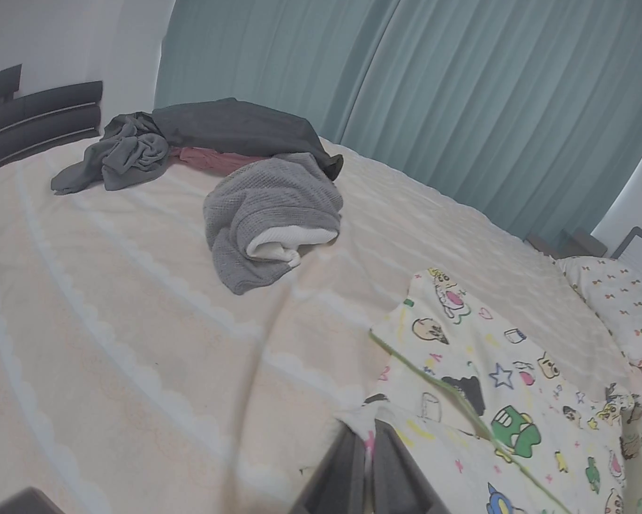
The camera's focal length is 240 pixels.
what depth is the surface at (567, 132) at
I need it in centimetres. A rough figure will do. Answer in JSON.
Answer:
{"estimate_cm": 87}
What is the distance between the surface at (169, 311) and the surface at (348, 348), measured point to point in centimetres? A rough figure will do. Answer in JSON.
Answer:
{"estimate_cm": 15}
Distance between the surface at (450, 302) and the surface at (397, 266) please
I need it in centimetres. A rough figure will do. Answer in JSON.
Answer:
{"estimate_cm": 10}
What's the distance to the surface at (349, 372) from the camera position in centimetres? A rough figure will do. Answer in JSON.
Answer:
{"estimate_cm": 17}
